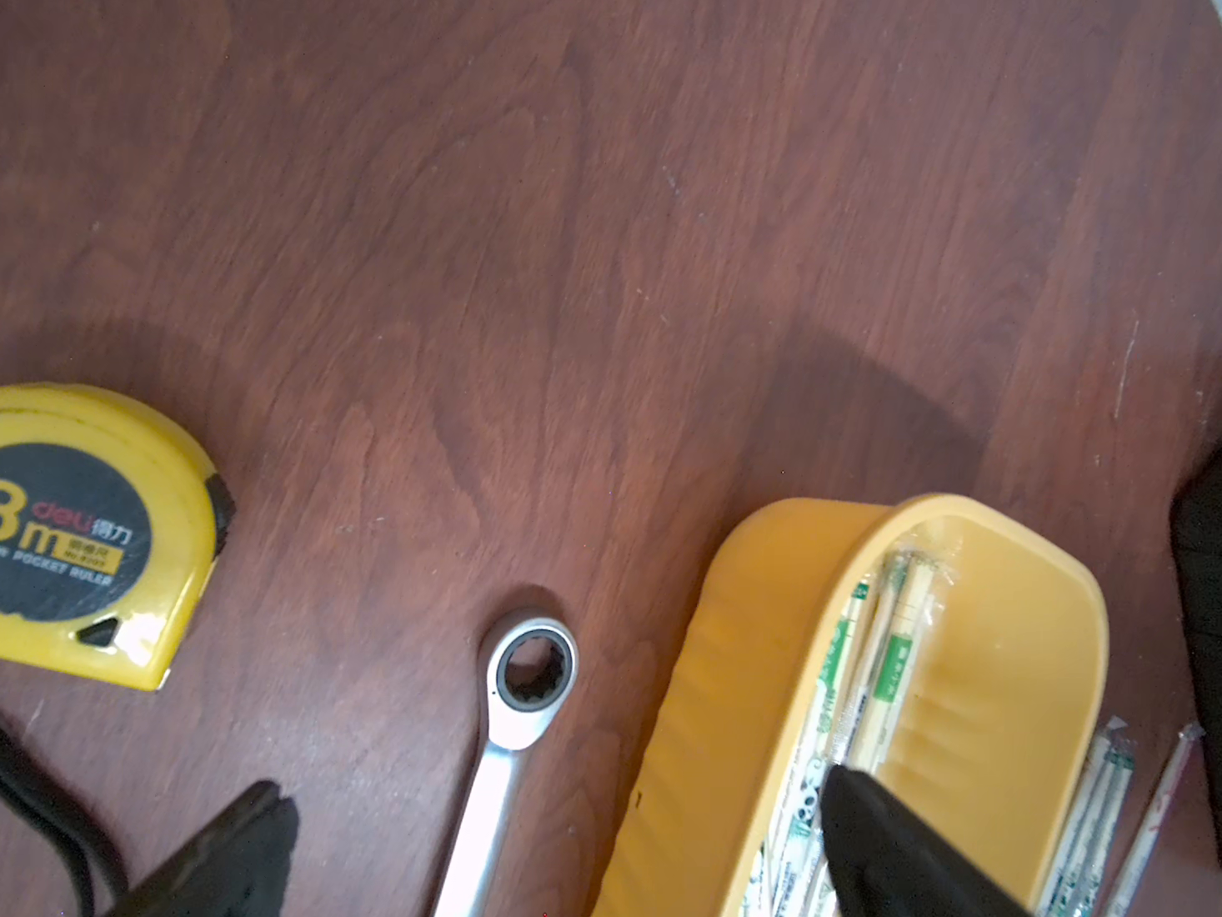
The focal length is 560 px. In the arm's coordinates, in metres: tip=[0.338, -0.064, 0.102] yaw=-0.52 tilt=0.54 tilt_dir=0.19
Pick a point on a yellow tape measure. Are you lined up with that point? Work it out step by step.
Yellow tape measure: pixel (27, 531)
Going straight down, the gripper lands at: (450, 606)
Error right in the image ≈ -0.089 m
Error up in the image ≈ 0.037 m
Image right, in the arm's axes = (cos(yaw), sin(yaw)) = (cos(-0.52), sin(-0.52)) = (0.868, -0.497)
Image up, in the arm's axes = (-sin(yaw), cos(yaw)) = (0.497, 0.868)
Move = error right × image right + error up × image up = -0.089 × (0.868, -0.497) + 0.037 × (0.497, 0.868) = (-0.059, 0.076) m
Target = tip + move = (0.338, -0.064) + (-0.059, 0.076) = (0.279, 0.012) m
Length of the move = √((-0.059)² + 0.076²) = 0.096 m
Lined up (within 0.02 m)? 0.096 ≥ 0.02, so no
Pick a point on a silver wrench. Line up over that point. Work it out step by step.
Silver wrench: pixel (514, 722)
Going straight down, the gripper lands at: (450, 606)
Error right in the image ≈ 0.017 m
Error up in the image ≈ -0.035 m
Image right, in the arm's axes = (cos(yaw), sin(yaw)) = (cos(-0.52), sin(-0.52)) = (0.868, -0.497)
Image up, in the arm's axes = (-sin(yaw), cos(yaw)) = (0.497, 0.868)
Move = error right × image right + error up × image up = 0.017 × (0.868, -0.497) + (-0.035) × (0.497, 0.868) = (-0.003, -0.039) m
Target = tip + move = (0.338, -0.064) + (-0.003, -0.039) = (0.335, -0.103) m
Length of the move = √((-0.003)² + (-0.039)²) = 0.039 m
Lined up before moving (within 0.02 m)? 0.039 ≥ 0.02, so no
